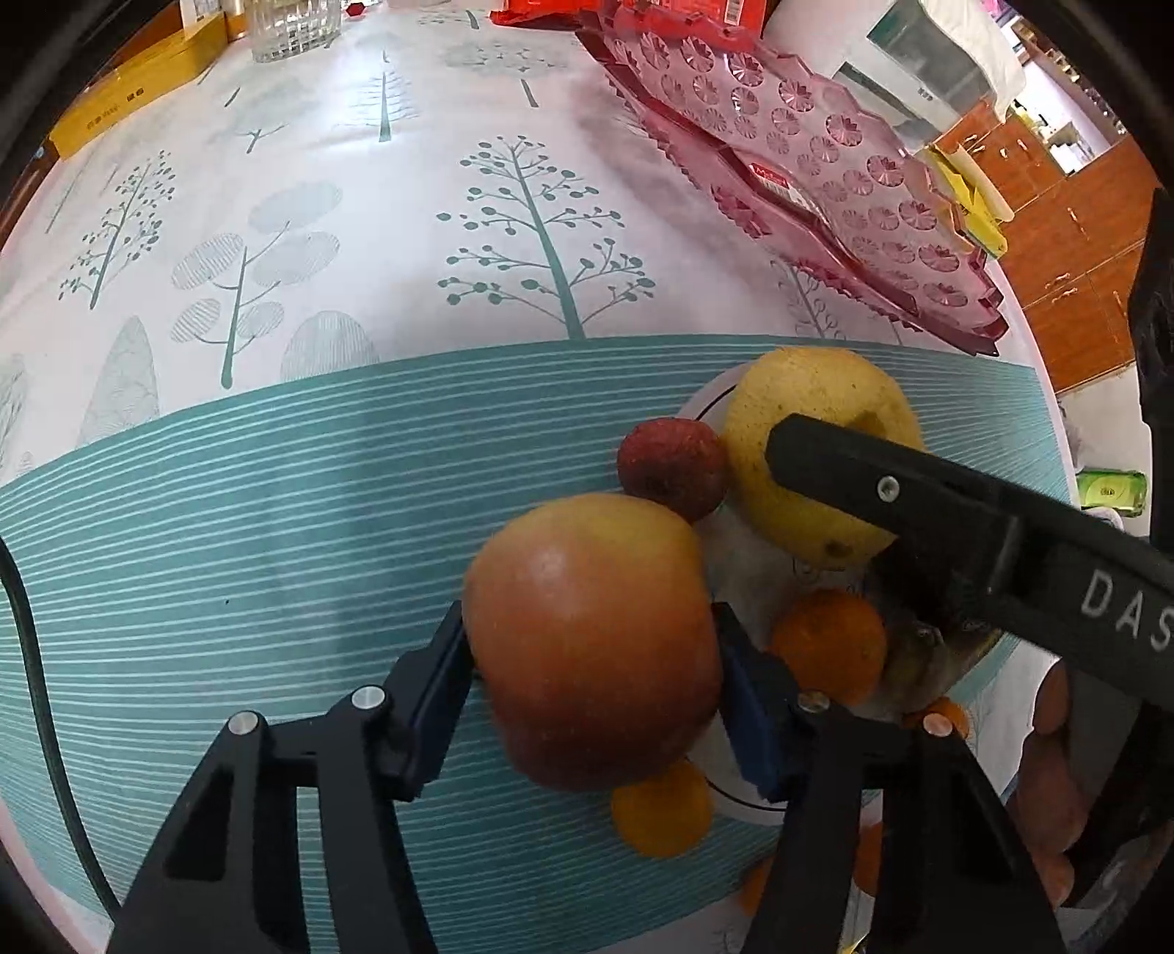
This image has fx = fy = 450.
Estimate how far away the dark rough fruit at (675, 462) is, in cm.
13.5
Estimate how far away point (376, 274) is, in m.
0.138
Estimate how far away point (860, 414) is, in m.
0.106
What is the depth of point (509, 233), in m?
0.156
